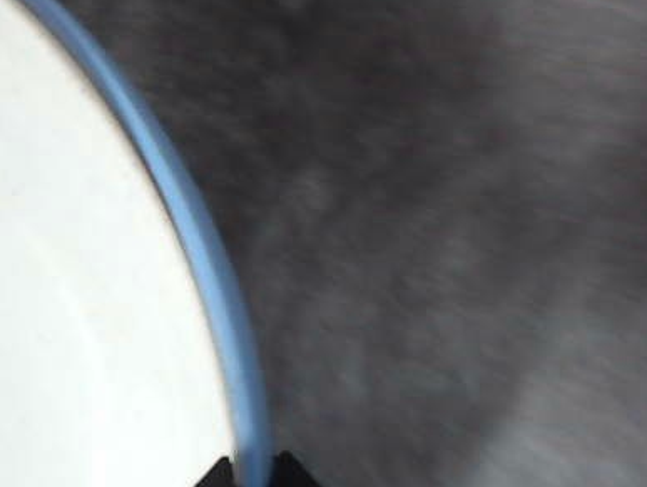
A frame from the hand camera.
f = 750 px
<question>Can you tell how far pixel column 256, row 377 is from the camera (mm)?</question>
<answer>Approximately 114 millimetres.</answer>
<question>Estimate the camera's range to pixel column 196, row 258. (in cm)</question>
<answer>Approximately 11.4 centimetres.</answer>
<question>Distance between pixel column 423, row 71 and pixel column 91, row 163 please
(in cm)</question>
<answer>Approximately 7.5 centimetres.</answer>
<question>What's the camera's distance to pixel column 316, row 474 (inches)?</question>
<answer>Approximately 7.1 inches.</answer>
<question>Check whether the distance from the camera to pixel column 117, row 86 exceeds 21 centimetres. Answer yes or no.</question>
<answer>No.</answer>
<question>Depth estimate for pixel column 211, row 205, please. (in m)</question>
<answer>Approximately 0.187 metres.</answer>
